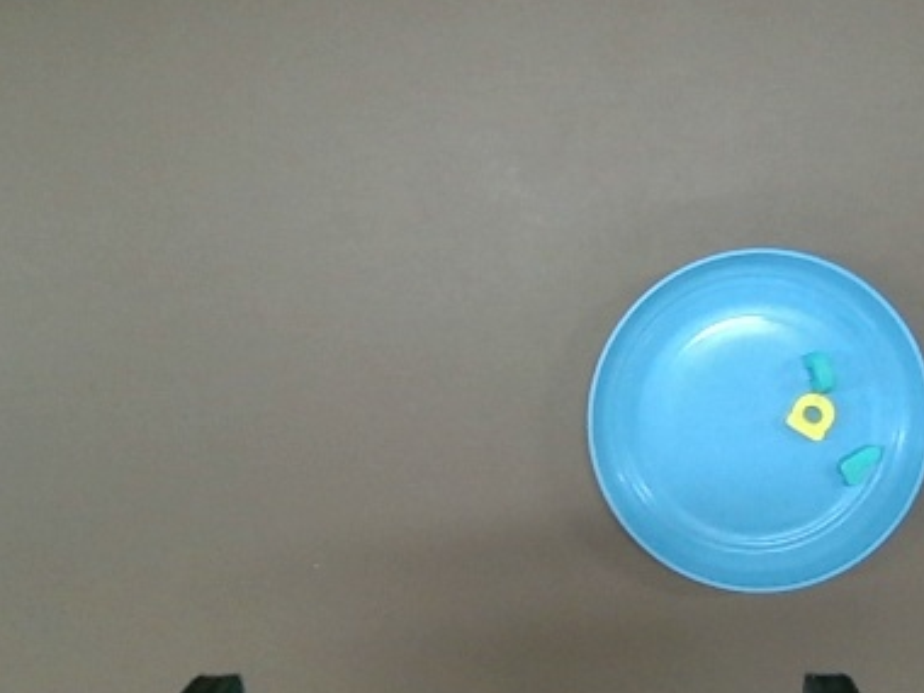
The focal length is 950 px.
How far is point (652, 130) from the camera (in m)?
0.56
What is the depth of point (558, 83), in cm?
55.9
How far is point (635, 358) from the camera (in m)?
0.55
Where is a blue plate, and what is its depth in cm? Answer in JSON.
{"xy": [742, 504], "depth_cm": 55.6}
